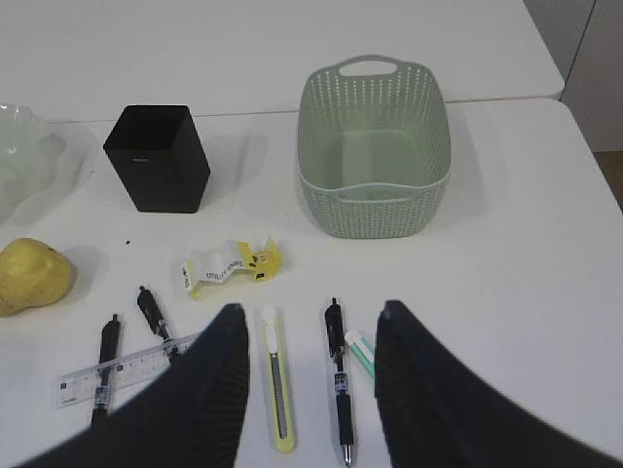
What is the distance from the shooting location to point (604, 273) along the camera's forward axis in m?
0.461

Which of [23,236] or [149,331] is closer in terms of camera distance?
[149,331]

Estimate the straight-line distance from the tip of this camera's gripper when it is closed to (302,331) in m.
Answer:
0.341

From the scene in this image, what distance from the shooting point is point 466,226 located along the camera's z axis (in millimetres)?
512

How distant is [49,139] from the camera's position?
63.0cm

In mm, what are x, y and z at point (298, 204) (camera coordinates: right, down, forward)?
(-17, -13, 556)

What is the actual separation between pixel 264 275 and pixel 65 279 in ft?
0.652

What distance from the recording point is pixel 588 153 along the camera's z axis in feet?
1.848

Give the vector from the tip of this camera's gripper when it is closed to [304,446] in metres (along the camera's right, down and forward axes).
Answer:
(-0.006, 0.160, 0.266)

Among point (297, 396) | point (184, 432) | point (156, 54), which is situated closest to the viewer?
point (184, 432)

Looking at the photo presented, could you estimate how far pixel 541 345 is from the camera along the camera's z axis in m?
0.422

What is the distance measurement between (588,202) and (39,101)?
30.25 inches

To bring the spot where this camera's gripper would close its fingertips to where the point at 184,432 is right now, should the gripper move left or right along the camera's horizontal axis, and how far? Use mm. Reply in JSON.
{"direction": "left", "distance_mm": 17}

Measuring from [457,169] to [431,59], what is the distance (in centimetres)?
23.0

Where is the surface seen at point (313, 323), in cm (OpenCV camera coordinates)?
(0.1, 10.2, 45.6)

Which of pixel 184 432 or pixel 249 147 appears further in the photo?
pixel 249 147

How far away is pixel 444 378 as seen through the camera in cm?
8.2

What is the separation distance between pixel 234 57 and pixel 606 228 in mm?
576

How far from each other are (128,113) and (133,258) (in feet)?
0.527

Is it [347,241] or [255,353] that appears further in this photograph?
[347,241]

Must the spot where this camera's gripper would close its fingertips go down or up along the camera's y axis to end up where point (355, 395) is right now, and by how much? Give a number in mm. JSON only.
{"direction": "down", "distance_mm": 128}

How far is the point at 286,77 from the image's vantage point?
2.363 feet

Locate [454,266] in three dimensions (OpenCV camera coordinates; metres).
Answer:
(0.142, 0.051, 0.482)

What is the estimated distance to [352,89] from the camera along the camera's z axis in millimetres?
592

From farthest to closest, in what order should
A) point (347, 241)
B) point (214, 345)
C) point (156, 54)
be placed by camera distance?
1. point (156, 54)
2. point (347, 241)
3. point (214, 345)

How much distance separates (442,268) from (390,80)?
24.1 centimetres

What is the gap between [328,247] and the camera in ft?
1.679
